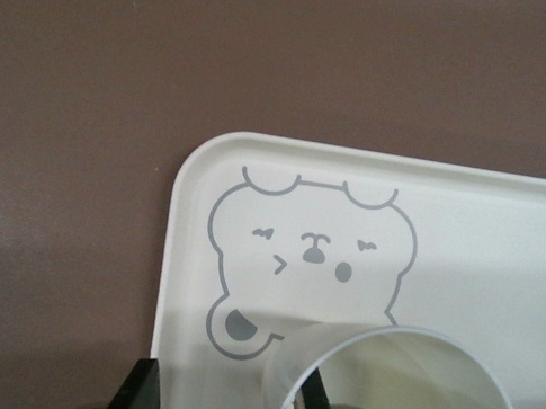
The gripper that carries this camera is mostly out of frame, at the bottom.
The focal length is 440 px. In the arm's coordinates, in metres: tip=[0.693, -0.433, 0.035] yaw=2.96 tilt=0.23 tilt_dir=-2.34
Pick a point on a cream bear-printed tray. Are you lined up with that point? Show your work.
Cream bear-printed tray: pixel (293, 233)
Where the gripper would land: (221, 375)
Error right in the image ≈ 0.036 m
Error up in the image ≈ 0.066 m
Image right, in the arm's axes = (cos(yaw), sin(yaw)) = (cos(2.96), sin(2.96)) = (-0.984, 0.181)
Image up, in the arm's axes = (-sin(yaw), cos(yaw)) = (-0.181, -0.984)
Move = error right * image right + error up * image up = 0.036 * (-0.984, 0.181) + 0.066 * (-0.181, -0.984) = (-0.047, -0.058) m
New position = tip + move = (0.693, -0.433) + (-0.047, -0.058) = (0.646, -0.491) m
Length of the move = sqrt((-0.047)^2 + (-0.058)^2) = 0.075 m
Lined up (within 0.02 m)? 0.075 >= 0.02, so no
